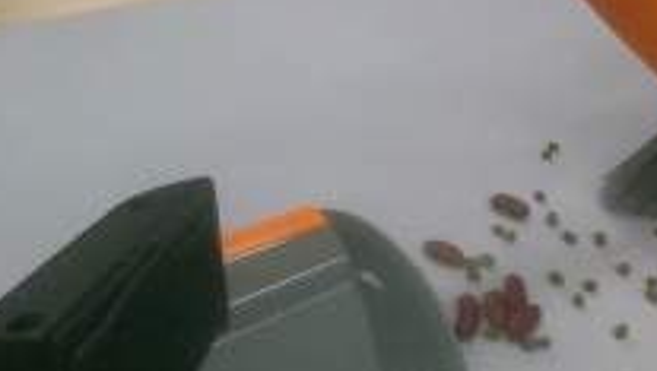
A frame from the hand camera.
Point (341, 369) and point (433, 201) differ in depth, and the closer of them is point (341, 369).
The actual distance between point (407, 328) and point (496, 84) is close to one hundred sixty-six millimetres.
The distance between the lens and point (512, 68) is three hundred forty-five millimetres.
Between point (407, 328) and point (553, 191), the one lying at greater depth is point (553, 191).
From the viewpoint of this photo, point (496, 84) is three hundred thirty-three millimetres away.
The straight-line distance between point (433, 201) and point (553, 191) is fifty-two millimetres.
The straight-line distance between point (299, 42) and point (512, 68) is one hundred nine millimetres.
